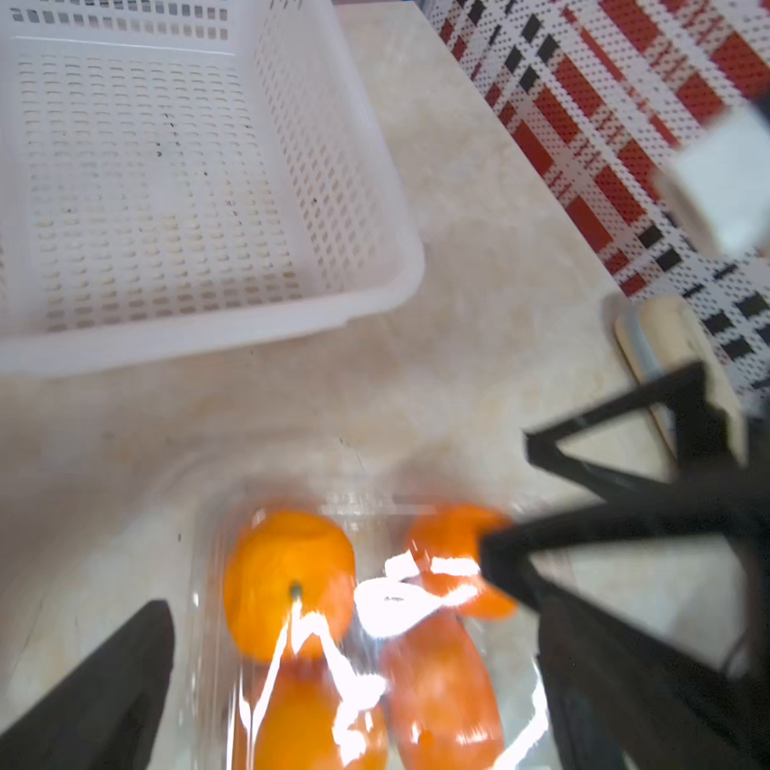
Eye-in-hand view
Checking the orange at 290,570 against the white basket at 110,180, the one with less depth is the orange.
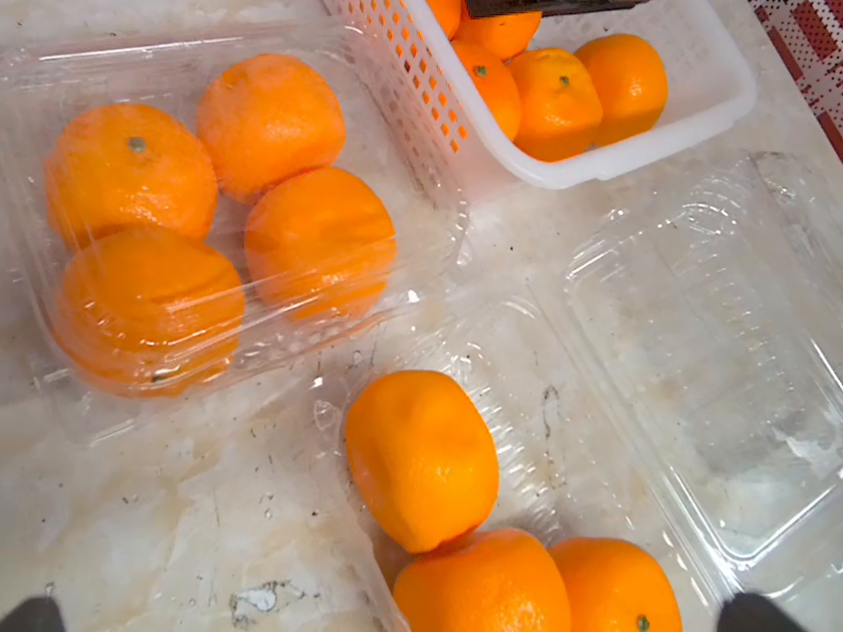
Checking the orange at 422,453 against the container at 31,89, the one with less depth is the orange.
